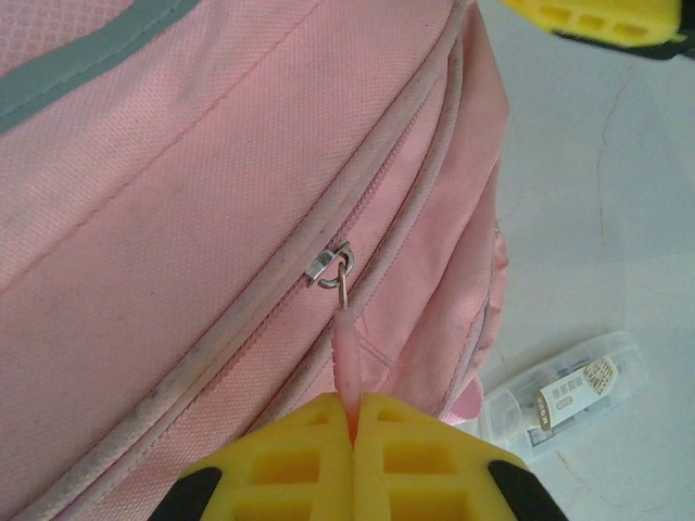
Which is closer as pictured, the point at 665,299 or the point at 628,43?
the point at 628,43

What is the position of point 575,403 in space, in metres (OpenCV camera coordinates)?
(0.133, 0.084, 0.248)

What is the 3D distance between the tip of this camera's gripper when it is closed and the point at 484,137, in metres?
0.110

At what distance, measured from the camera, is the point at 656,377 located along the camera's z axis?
305mm

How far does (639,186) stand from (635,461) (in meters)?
0.198

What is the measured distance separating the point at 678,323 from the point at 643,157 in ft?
0.428

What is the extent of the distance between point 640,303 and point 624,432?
0.091 metres

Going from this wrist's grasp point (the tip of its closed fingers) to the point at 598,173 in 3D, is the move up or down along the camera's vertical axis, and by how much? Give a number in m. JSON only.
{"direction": "up", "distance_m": 0.097}

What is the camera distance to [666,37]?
12.7cm

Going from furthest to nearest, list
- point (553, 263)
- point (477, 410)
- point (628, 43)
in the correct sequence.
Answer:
point (553, 263)
point (477, 410)
point (628, 43)

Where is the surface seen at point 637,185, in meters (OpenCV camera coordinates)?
(0.220, -0.057, 0.320)

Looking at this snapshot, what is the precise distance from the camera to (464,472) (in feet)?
0.203

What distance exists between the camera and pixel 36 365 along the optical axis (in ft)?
0.306

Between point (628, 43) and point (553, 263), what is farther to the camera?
point (553, 263)

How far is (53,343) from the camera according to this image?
9.5 cm

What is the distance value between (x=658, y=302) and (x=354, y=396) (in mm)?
324

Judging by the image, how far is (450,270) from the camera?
15.2 centimetres

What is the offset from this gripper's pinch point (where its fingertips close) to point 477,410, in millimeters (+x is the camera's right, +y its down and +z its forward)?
(61, 38, 113)

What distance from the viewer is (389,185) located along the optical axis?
132mm

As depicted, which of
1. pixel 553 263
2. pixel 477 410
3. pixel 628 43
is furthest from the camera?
pixel 553 263

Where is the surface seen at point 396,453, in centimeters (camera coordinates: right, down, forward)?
(0.8, 3.3, 7.2)

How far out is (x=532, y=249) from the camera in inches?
10.47

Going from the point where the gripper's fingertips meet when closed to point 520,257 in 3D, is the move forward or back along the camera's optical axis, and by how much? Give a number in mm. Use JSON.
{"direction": "forward", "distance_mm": 167}

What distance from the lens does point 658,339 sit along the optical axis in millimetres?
311

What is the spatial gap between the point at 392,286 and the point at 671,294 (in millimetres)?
293

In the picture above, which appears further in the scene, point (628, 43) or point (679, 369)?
point (679, 369)

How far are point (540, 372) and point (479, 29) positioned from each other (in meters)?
0.188
